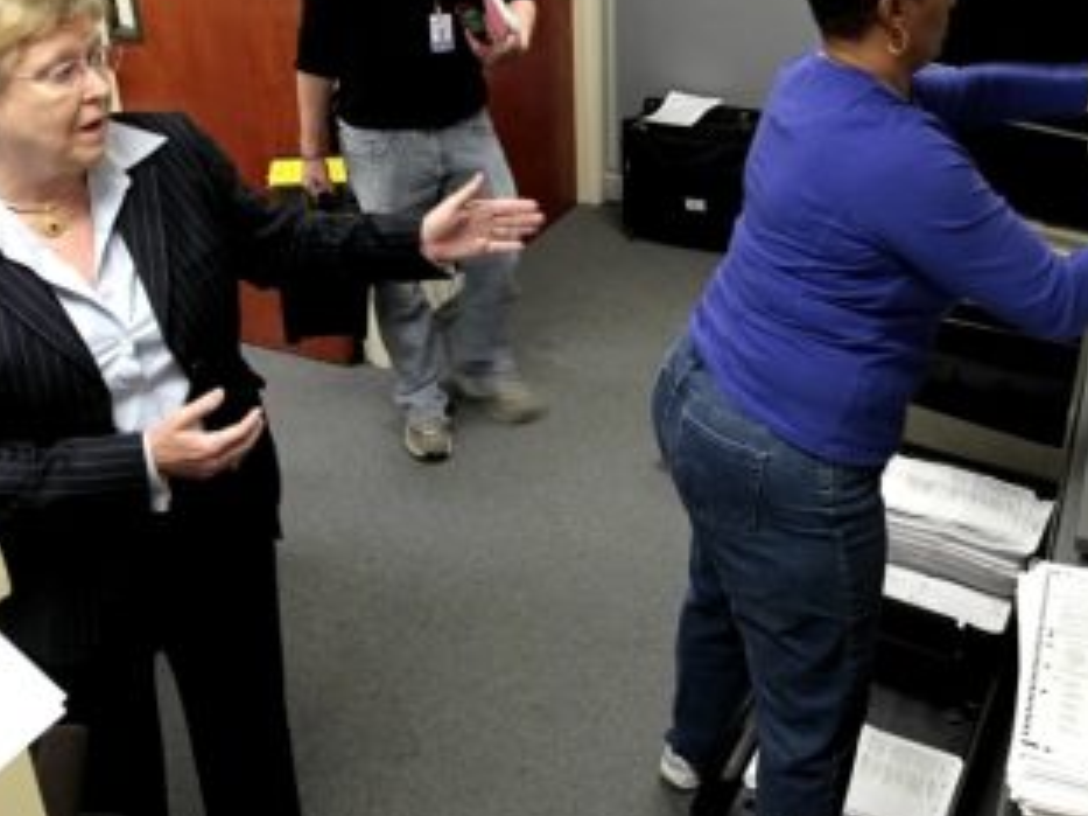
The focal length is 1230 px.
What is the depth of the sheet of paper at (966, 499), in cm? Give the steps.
Edges: (882, 478), (1044, 531)
Physical size: about 26.3 cm
Apparent size = sqrt((1044 - 882)^2 + (531 - 478)^2) = 170 px
Distance = focal length * physical size / apparent size = 1230 * 26.3 / 170 = 190.3 cm
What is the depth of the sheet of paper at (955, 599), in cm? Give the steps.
Edges: (884, 581), (1009, 622)
Physical size: about 20.1 cm
Apparent size = sqrt((1009 - 884)^2 + (622 - 581)^2) = 132 px
Distance = focal length * physical size / apparent size = 1230 * 20.1 / 132 = 187.3 cm
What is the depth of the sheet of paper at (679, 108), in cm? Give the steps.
Edges: (644, 117), (722, 100)
Physical size: about 26.7 cm
Apparent size = sqrt((722 - 644)^2 + (117 - 100)^2) = 80 px
Distance = focal length * physical size / apparent size = 1230 * 26.7 / 80 = 410.5 cm
